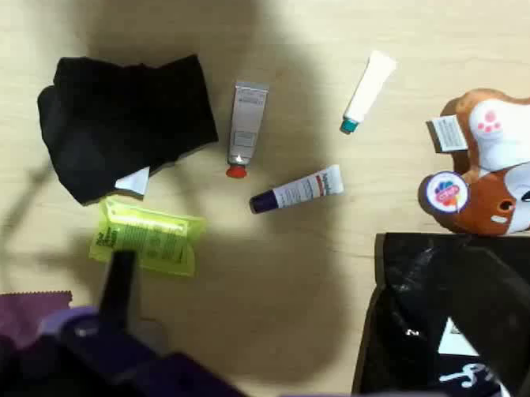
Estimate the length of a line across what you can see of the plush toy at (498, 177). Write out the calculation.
Actual span: about 11.9 cm
Edges: (489, 234), (512, 98)
Span in the image = sqrt((512 - 489)^2 + (234 - 98)^2) = 138 px
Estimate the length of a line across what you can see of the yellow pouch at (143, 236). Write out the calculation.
Actual span: about 8.7 cm
Edges: (99, 227), (193, 248)
Span in the image = sqrt((193 - 99)^2 + (248 - 227)^2) = 96 px
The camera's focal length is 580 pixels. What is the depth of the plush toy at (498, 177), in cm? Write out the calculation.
Distance from the camera = focal length * actual span / span in the image = 580 * 11.9 / 138 = 50.0 cm
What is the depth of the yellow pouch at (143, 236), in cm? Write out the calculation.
Distance from the camera = focal length * actual span / span in the image = 580 * 8.7 / 96 = 52.6 cm
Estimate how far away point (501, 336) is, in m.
0.137
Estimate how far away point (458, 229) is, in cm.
54.4
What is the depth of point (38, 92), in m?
0.490
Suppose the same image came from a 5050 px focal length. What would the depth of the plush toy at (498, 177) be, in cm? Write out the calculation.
Distance from the camera = focal length * actual span / span in the image = 5050 * 11.9 / 138 = 435.5 cm
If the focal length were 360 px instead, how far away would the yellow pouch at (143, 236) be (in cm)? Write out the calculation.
Distance from the camera = focal length * actual span / span in the image = 360 * 8.7 / 96 = 32.6 cm
